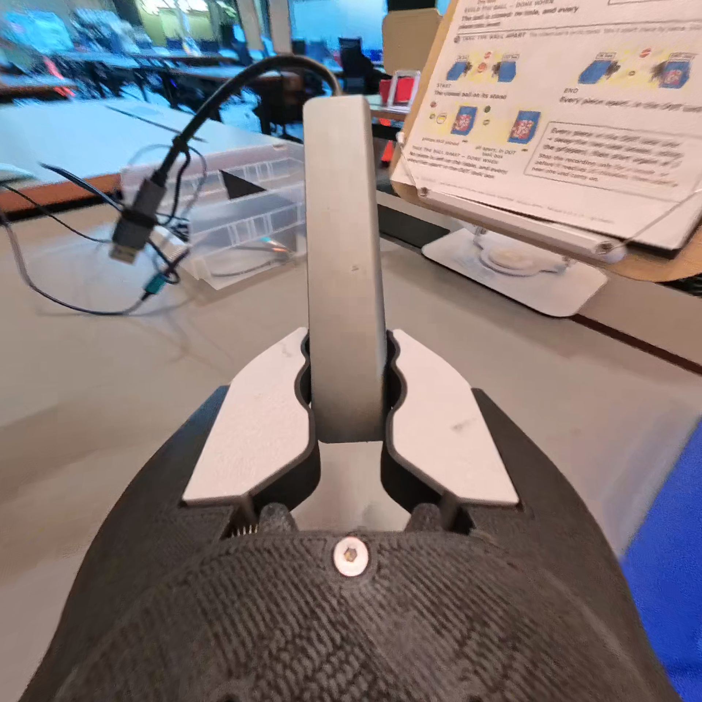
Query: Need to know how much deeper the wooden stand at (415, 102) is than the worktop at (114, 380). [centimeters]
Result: 8.1
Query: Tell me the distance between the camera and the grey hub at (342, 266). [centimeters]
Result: 10.8
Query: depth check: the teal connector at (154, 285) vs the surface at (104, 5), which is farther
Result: surface at (104, 5)
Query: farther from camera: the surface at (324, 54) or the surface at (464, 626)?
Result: surface at (324, 54)
